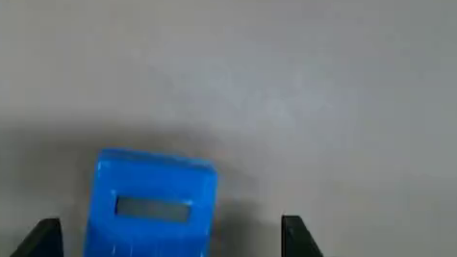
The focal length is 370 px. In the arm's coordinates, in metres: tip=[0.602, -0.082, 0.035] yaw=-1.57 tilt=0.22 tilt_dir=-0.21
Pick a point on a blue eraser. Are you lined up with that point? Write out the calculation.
Blue eraser: pixel (143, 235)
Where the gripper would land: (175, 219)
Error right in the picture ≈ -0.012 m
Error up in the picture ≈ -0.004 m
Picture right, in the arm's axes = (cos(yaw), sin(yaw)) = (cos(-1.57), sin(-1.57)) = (0.001, -1.000)
Picture up, in the arm's axes = (-sin(yaw), cos(yaw)) = (1.000, 0.001)
Move = error right × picture right + error up × picture up = -0.012 × (0.001, -1.000) + (-0.004) × (1.000, 0.001) = (-0.004, 0.012) m
Goal = tip + move = (0.602, -0.082) + (-0.004, 0.012) = (0.598, -0.070) m
Length of the move = √((-0.004)² + 0.012²) = 0.013 m
Lined up (within 0.02 m)? 0.013 < 0.02, so yes
